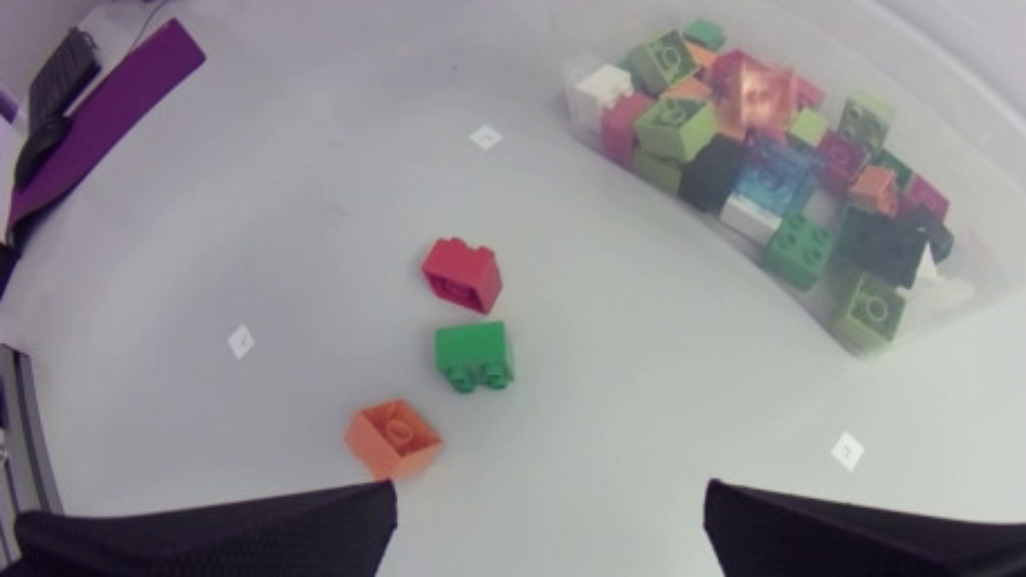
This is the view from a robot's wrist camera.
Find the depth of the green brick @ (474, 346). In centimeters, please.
22.4 cm
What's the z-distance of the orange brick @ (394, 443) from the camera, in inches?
8.6 in
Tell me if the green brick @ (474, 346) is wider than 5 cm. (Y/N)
N
